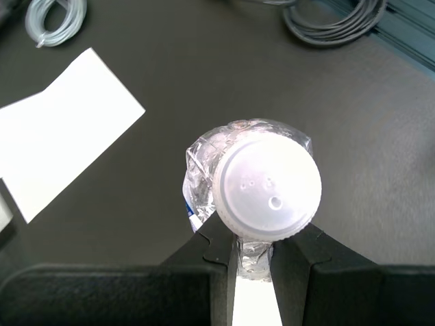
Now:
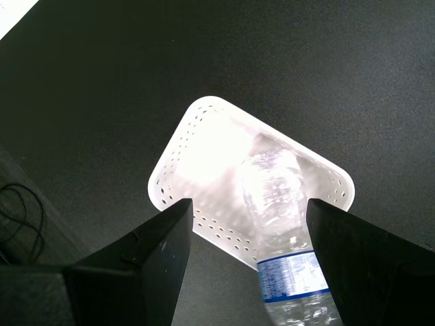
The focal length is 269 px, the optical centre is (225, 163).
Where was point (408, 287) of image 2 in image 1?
on the gripper
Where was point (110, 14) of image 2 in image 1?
[136, 175]
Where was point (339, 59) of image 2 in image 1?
hidden
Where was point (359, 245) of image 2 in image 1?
on the gripper
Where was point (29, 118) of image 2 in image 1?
[69, 254]
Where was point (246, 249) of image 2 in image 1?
out of view
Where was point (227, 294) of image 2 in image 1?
out of view
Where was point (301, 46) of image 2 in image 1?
hidden
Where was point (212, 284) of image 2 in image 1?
out of view
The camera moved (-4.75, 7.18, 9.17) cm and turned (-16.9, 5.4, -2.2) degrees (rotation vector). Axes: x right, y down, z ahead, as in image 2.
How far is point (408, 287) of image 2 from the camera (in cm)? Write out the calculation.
In image 1: it moves with the camera, so can't triangulate
Depth by eye ≈ 5.5 cm
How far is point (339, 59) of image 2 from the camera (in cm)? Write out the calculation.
In image 1: hidden, so can't triangulate
Depth by eye ≈ 31.0 cm
